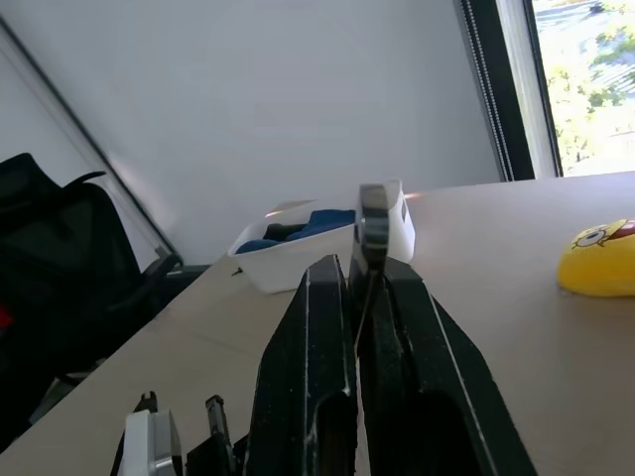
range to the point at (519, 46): 27 in.
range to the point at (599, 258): 12 in.
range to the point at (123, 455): 8 in.
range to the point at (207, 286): 30 in.
